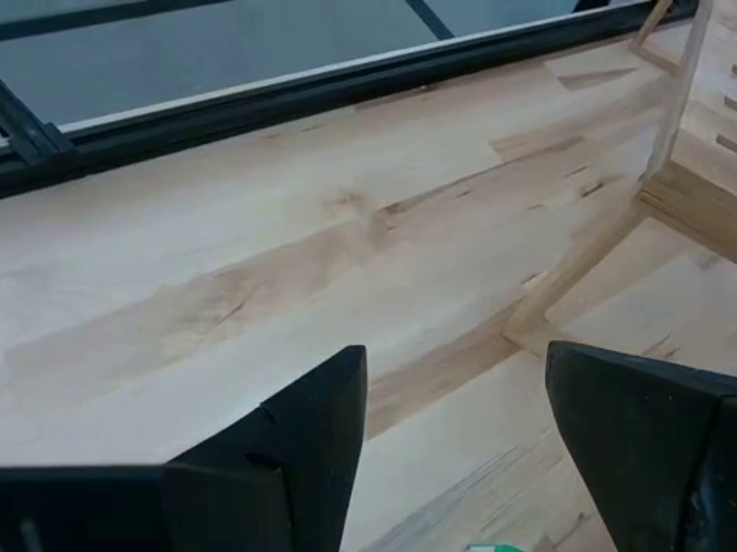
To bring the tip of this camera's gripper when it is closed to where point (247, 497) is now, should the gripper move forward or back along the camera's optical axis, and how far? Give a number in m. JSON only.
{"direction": "back", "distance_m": 0.057}

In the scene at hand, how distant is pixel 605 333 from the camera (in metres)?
0.339

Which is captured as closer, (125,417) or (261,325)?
(125,417)

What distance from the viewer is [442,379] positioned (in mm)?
301

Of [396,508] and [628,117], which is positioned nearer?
[396,508]

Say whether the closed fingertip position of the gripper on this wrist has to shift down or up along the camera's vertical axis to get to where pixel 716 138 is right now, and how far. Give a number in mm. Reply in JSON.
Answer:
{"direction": "up", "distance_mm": 74}

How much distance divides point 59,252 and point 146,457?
13.4 cm

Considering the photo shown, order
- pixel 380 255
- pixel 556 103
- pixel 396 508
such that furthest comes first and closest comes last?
1. pixel 556 103
2. pixel 380 255
3. pixel 396 508

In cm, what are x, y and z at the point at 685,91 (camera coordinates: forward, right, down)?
(19.9, 13.4, -7.8)

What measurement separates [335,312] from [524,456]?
0.468 ft

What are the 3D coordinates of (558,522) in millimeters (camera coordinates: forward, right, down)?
(268, 106, 139)

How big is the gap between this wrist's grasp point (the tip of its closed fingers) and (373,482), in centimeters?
18.2

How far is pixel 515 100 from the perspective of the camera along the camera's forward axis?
0.448 meters

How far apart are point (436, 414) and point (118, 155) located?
26.2cm

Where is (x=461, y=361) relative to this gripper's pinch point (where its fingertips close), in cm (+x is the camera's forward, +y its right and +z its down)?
(20.2, 4.0, 3.4)

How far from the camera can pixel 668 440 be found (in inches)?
2.38

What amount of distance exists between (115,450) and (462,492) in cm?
18.0

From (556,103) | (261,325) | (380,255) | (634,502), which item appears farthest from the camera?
(556,103)

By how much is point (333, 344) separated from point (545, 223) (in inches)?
7.73

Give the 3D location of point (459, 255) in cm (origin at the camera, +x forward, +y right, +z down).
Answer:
(35.1, 6.5, -1.5)

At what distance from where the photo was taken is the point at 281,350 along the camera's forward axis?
295 mm

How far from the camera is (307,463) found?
0.223 feet

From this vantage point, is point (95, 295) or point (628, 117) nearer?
point (95, 295)

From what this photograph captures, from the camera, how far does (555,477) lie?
0.281 meters

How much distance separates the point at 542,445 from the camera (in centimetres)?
29.0

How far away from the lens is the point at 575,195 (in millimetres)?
402

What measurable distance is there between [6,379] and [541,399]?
0.965 ft
